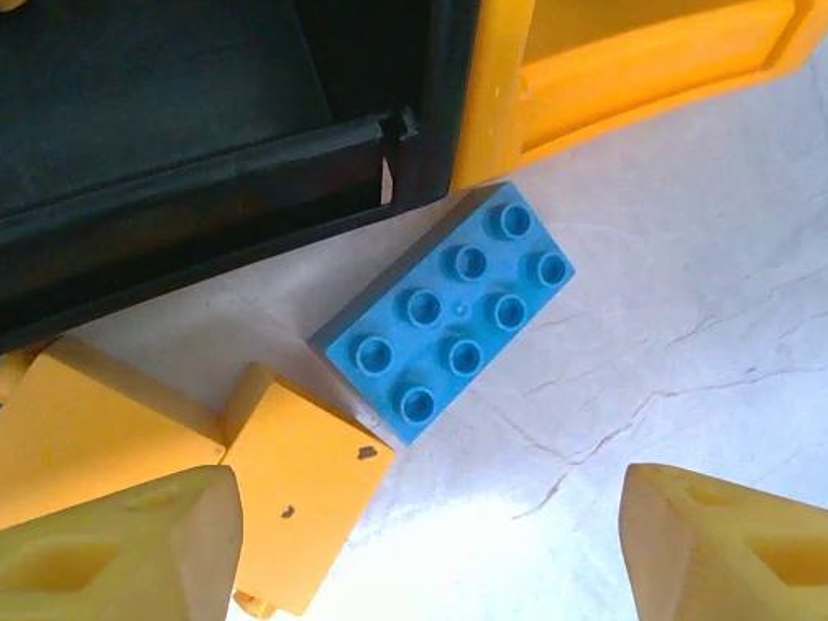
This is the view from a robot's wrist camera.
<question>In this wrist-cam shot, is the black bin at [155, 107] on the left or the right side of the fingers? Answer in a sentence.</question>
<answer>To line up with the black bin at [155, 107], the gripper must shift left.</answer>
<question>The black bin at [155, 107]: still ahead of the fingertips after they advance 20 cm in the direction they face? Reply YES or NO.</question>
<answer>NO</answer>
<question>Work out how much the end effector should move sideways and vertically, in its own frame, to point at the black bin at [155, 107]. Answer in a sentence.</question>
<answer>The sideways and vertical offset from the gripper's axis to the black bin at [155, 107] is 6.3 cm left and 3.8 cm up.</answer>
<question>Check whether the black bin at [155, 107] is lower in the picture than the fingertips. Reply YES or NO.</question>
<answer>NO.</answer>
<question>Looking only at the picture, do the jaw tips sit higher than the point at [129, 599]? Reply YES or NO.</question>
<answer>YES.</answer>
